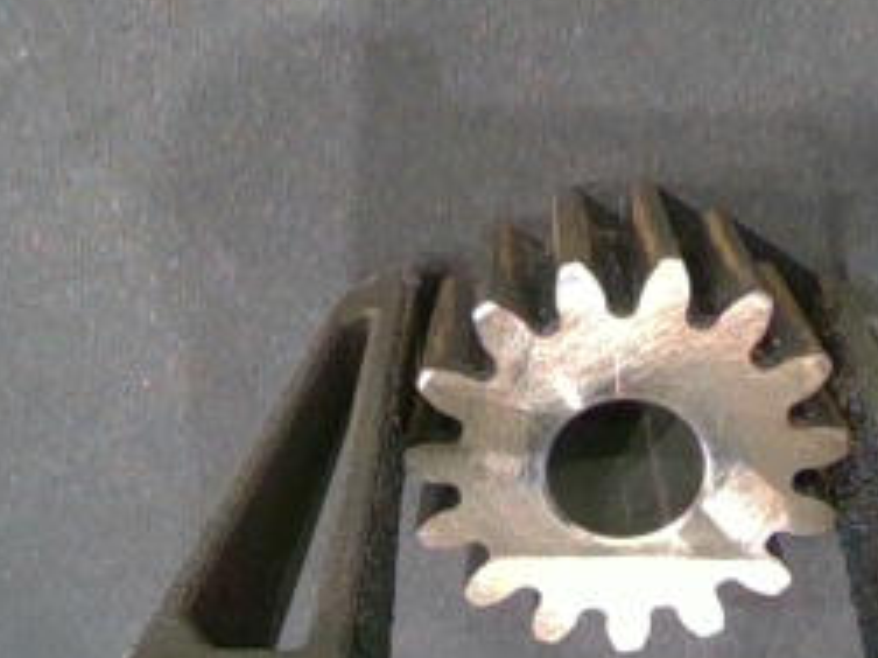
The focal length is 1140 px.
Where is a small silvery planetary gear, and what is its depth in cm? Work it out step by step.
Position in the image: (641, 418)
Opposite edges: (603, 615), (663, 196)
Size in pixels = sqrt((663 - 603)^2 + (615 - 196)^2) = 423 px
Physical size ≈ 4.4 cm
Distance = focal length * physical size / size in pixels = 1140 * 4.4 / 423 = 11.9 cm
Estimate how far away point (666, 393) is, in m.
0.109
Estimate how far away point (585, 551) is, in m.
0.116
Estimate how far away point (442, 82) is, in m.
0.116
